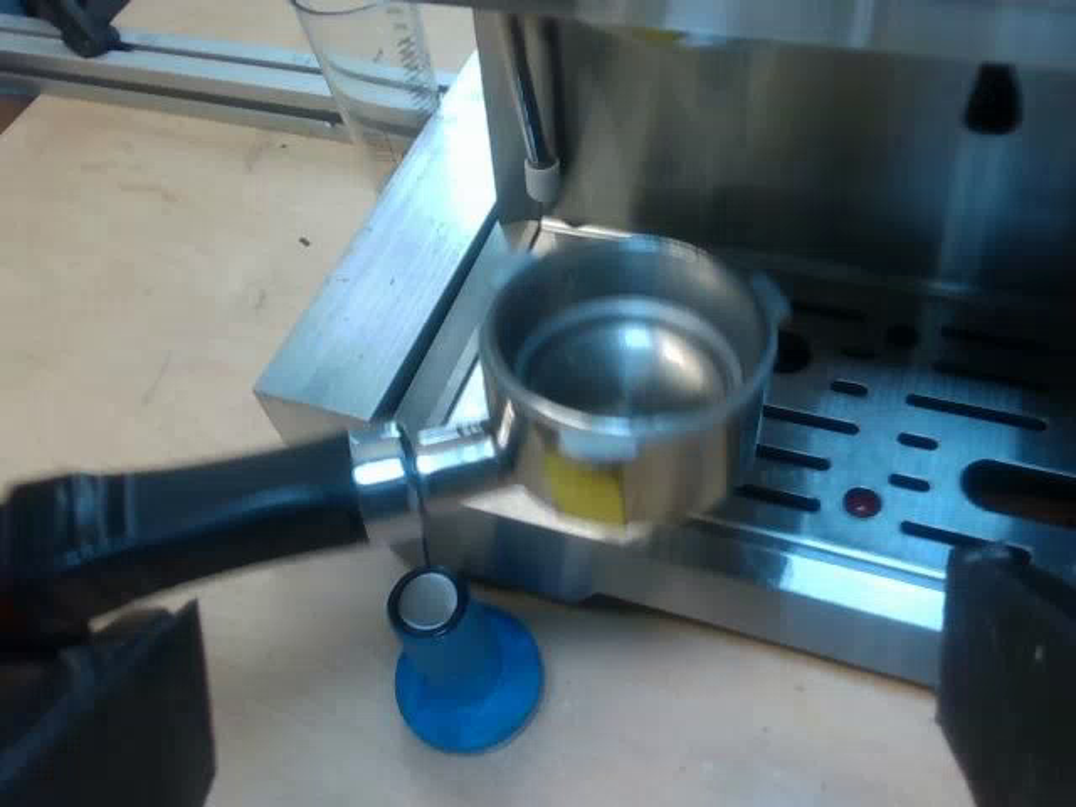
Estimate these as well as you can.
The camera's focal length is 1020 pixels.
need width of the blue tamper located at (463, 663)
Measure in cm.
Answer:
4.8 centimetres
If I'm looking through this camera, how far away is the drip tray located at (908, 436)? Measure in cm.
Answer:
33.1 centimetres
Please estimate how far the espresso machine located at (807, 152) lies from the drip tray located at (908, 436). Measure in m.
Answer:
0.099 metres
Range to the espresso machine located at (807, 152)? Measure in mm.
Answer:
341 millimetres
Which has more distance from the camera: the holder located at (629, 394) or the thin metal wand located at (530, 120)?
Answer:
the thin metal wand
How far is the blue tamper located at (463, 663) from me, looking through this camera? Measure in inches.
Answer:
12.4 inches
